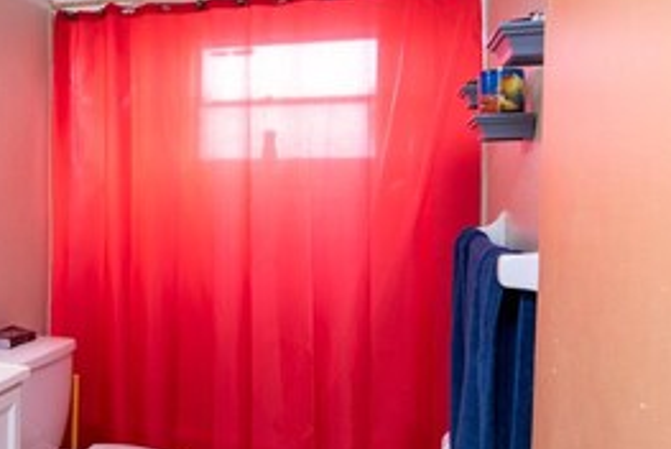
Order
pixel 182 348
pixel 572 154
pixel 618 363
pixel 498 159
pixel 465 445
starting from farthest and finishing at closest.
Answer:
pixel 182 348, pixel 498 159, pixel 465 445, pixel 572 154, pixel 618 363

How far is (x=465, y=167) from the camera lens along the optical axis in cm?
224

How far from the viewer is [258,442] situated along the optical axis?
233 centimetres

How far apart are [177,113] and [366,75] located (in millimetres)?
693

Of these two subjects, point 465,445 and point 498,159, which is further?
point 498,159

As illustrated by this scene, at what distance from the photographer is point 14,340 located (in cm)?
189

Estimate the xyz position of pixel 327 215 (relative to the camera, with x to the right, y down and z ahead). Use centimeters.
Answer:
(-6, -4, 227)

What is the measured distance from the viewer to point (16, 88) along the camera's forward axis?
2030 millimetres

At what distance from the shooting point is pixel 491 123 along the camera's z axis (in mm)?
1488

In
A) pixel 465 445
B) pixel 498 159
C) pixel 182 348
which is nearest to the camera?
pixel 465 445

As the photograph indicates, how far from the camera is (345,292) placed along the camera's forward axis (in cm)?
227

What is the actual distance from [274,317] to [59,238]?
0.89 meters

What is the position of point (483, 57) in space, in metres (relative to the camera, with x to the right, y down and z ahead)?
(0.44, -0.55, 2.20)

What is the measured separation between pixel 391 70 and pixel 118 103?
1.01 m

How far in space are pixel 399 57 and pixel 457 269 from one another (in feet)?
2.83

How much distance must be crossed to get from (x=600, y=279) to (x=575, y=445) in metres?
0.16

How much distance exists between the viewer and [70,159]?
89.7 inches

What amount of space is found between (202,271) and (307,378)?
1.75 ft

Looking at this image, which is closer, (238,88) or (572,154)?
(572,154)

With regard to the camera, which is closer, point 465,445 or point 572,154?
point 572,154

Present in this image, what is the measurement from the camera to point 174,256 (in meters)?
2.32

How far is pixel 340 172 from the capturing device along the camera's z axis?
2.26 metres

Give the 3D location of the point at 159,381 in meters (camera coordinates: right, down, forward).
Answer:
(-0.68, 0.60, 2.32)
